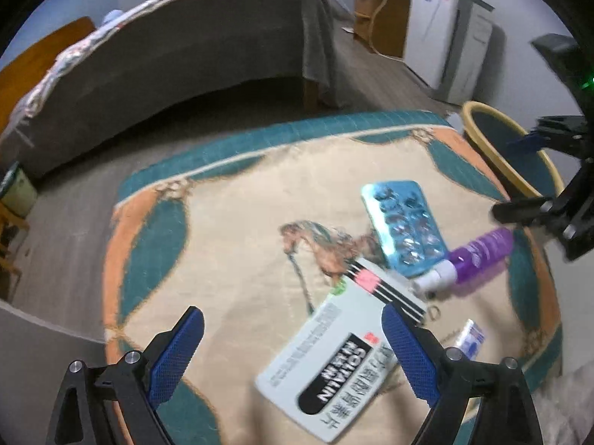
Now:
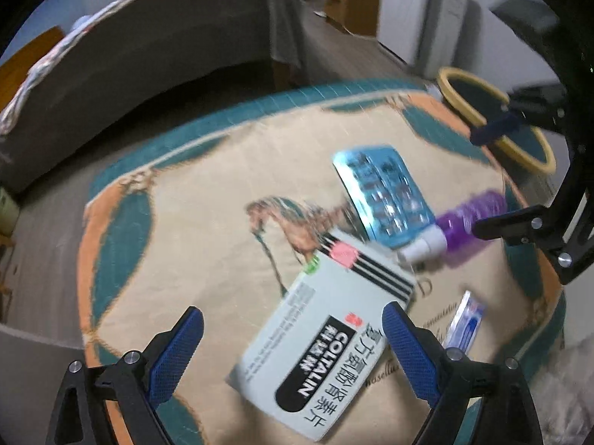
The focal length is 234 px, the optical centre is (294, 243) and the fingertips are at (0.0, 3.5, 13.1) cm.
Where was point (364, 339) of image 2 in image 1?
[379, 355]
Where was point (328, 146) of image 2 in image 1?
[358, 177]
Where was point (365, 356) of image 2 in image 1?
[379, 369]
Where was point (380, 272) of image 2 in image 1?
[396, 297]
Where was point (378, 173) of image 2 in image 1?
[401, 207]
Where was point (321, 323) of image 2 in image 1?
[343, 339]
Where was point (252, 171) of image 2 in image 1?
[286, 194]
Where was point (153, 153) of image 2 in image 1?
[190, 164]
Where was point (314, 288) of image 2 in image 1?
[340, 308]
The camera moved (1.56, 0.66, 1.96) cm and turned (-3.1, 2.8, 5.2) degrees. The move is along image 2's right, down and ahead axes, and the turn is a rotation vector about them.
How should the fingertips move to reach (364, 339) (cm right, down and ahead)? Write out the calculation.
Same point in image 1: (379, 355)
Lens distortion: too large to triangulate
Depth by eye ≈ 12.8 cm
Right of the camera ≈ 4.2 cm
Down from the camera ≈ 5.8 cm
Offset = (right, down, depth) − fingertips = (4.2, 5.8, 12.8) − (0.0, 3.5, 13.1) = (4.2, 2.3, -0.3) cm
Would the fingertips close on that exact spot? no
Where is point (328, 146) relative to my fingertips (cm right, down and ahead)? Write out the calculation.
Same point in image 1: (358, 177)
Lens distortion: too large to triangulate
Depth by eye ≈ 21.6 cm
Right of the camera ≈ 3.4 cm
Down from the camera ≈ -9.6 cm
Offset = (right, down, depth) − fingertips = (3.4, -9.6, 21.6) − (0.0, 3.5, 13.1) = (3.4, -13.1, 8.5) cm
Would the fingertips close on that exact spot? no
